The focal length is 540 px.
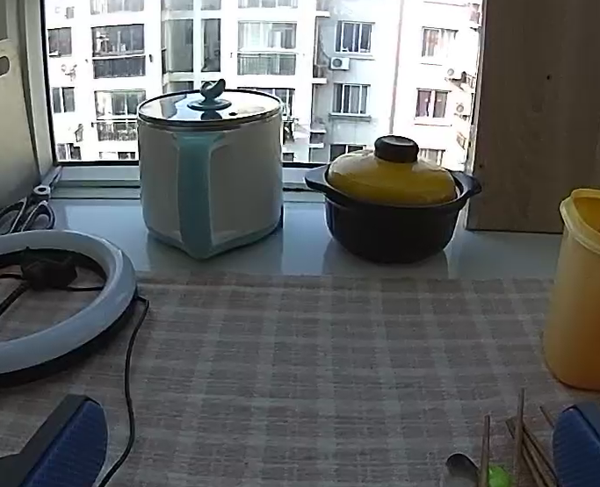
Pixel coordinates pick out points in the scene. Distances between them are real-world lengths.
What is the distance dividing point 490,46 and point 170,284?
461 millimetres

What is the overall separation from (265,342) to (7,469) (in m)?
0.386

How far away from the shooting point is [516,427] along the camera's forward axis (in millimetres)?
361

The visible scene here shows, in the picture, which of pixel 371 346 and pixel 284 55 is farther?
pixel 284 55

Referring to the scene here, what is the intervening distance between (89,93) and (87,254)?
0.322 metres

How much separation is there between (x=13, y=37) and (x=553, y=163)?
2.468 feet

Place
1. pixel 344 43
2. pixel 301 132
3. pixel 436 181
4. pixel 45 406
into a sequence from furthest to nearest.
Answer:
1. pixel 301 132
2. pixel 344 43
3. pixel 436 181
4. pixel 45 406

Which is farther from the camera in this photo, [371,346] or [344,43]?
[344,43]

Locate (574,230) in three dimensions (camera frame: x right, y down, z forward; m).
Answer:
(0.204, -0.010, 0.368)

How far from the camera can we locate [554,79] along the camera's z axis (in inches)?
23.86

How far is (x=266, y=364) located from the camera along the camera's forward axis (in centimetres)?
43.5

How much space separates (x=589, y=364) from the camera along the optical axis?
38.7 centimetres

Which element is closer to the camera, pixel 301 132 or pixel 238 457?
pixel 238 457

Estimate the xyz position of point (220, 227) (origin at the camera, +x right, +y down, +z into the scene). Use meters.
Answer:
(-0.085, -0.017, 0.572)

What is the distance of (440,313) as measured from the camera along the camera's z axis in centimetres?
50.3

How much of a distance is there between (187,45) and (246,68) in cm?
9.1

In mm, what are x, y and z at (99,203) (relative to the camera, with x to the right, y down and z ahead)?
(-280, -57, 721)

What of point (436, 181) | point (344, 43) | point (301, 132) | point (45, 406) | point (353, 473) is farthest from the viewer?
point (301, 132)

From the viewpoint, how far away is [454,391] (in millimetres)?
406

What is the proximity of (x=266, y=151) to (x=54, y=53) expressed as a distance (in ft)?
1.316

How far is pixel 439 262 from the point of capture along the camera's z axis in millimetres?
600

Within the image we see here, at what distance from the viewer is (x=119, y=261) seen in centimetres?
51.3

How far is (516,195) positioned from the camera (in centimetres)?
66.2
